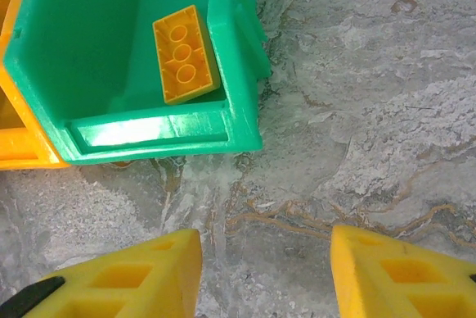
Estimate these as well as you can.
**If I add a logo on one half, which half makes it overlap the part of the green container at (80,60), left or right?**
left

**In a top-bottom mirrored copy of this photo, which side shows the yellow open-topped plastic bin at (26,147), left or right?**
left

